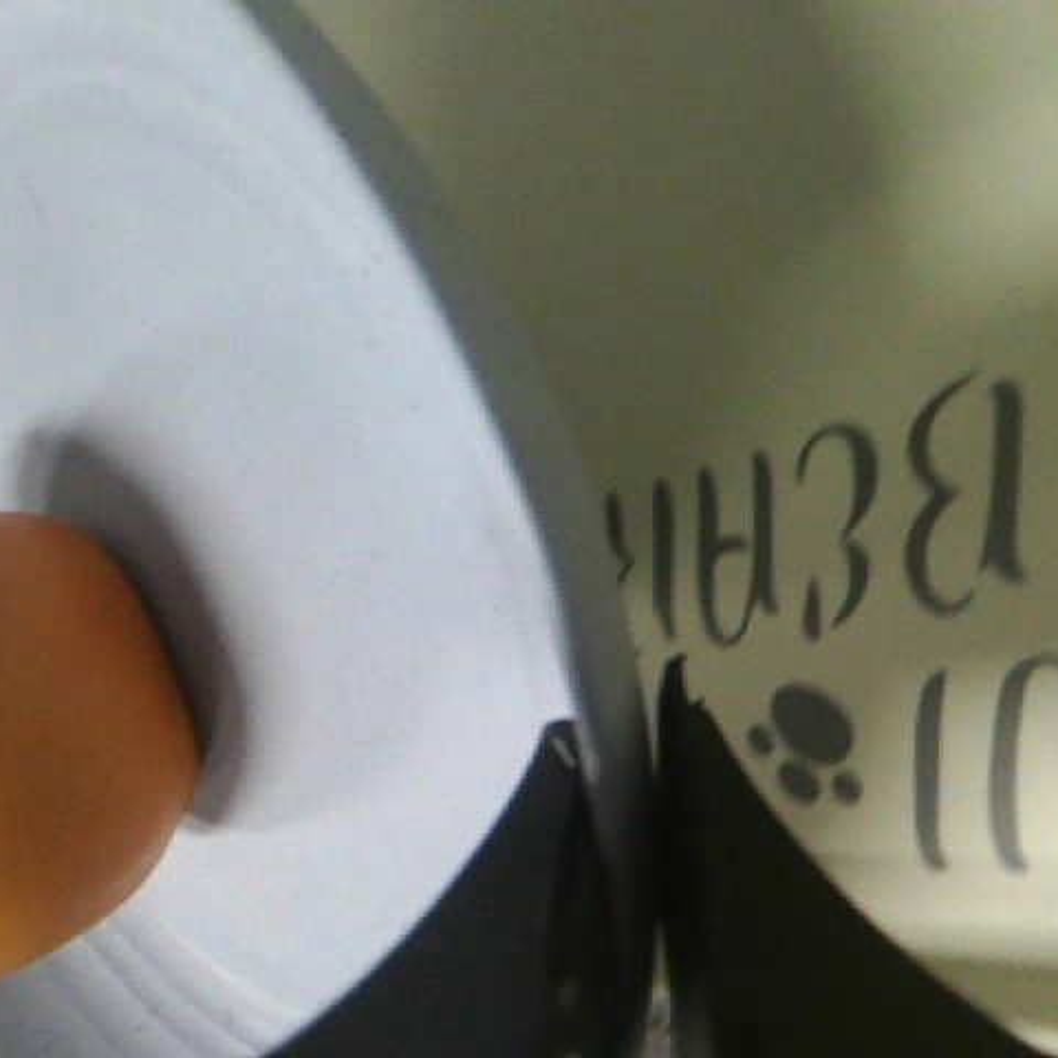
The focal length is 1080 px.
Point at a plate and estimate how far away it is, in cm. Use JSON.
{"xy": [212, 340], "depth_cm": 14.6}
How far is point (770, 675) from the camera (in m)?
0.181
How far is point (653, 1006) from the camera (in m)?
0.098
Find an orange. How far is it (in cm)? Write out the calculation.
Location: (51, 721)
Endpoints: (55, 521), (55, 946)
Span in pixels = 946 − 521 = 425 px
Physical span ≈ 6.4 cm
Distance = focal length × physical span ÷ span in pixels = 1080 × 6.4 ÷ 425 = 16.3 cm
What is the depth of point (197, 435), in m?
0.156
